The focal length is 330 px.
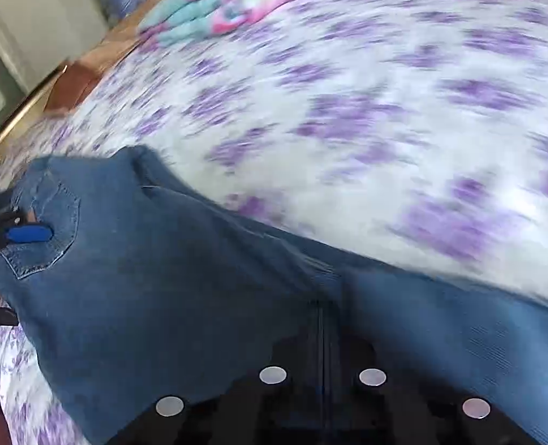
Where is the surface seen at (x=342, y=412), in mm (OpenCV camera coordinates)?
(15, 46, 69)

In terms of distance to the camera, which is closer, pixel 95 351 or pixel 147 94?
pixel 95 351

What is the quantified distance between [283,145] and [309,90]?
0.246ft

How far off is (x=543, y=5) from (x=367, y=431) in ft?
1.50

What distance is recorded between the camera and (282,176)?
218 millimetres

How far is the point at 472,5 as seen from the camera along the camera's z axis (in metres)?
0.28

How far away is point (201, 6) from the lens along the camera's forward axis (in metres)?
0.47

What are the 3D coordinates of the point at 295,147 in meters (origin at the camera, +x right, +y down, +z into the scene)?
(0.014, -0.054, 0.234)

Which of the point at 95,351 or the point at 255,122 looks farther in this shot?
the point at 255,122

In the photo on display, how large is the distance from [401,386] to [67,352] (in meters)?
0.22

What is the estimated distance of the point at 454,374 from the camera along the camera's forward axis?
0.308ft

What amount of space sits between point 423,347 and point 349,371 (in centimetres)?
4.0

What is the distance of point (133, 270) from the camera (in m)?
0.21

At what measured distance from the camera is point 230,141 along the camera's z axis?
27.9 centimetres

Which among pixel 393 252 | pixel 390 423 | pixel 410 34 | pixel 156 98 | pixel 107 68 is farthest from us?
pixel 107 68

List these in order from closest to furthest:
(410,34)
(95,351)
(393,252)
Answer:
(393,252) → (95,351) → (410,34)

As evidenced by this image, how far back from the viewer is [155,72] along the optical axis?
52.5 centimetres

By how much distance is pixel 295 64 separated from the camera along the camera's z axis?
0.33m

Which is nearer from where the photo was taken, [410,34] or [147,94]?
[410,34]

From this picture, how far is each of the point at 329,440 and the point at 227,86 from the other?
36.3cm

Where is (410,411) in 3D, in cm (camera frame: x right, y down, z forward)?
(2.9, 4.3, 6.1)

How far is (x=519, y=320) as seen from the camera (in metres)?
0.09

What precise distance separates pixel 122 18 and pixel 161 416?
185.3 cm
